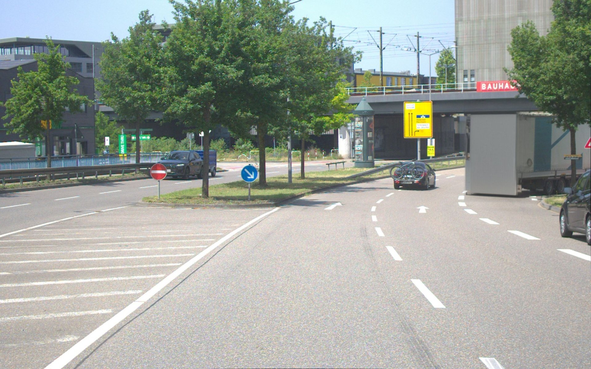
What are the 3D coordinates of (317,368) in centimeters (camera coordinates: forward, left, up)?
(807, -18, -143)

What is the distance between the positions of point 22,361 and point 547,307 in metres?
6.26

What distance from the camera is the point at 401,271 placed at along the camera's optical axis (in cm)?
1564

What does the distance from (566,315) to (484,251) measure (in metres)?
8.60

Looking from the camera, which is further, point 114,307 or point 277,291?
point 277,291

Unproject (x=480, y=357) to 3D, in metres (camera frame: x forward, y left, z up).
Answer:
(8.57, -1.52, -1.43)

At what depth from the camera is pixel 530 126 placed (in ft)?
163

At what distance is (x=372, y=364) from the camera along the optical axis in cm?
821

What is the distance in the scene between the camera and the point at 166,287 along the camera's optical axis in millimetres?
13035

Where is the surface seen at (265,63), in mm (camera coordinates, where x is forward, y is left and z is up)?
(35832, 960, 3956)

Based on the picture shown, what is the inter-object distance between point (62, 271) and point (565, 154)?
41.2 metres

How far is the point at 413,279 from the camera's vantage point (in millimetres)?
14680

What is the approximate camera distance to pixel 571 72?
34691 mm

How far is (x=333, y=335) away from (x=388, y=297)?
306 cm

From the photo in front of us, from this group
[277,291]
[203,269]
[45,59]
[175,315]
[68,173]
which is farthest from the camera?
[68,173]

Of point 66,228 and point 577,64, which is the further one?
point 577,64

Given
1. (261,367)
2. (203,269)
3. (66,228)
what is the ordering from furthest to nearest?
(66,228)
(203,269)
(261,367)

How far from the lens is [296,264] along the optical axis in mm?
16405

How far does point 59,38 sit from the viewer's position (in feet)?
165

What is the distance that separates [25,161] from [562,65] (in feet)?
96.9

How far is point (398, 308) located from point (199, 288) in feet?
9.15

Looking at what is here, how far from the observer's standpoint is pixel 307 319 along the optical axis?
10.5 metres

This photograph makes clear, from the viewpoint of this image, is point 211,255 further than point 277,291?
Yes
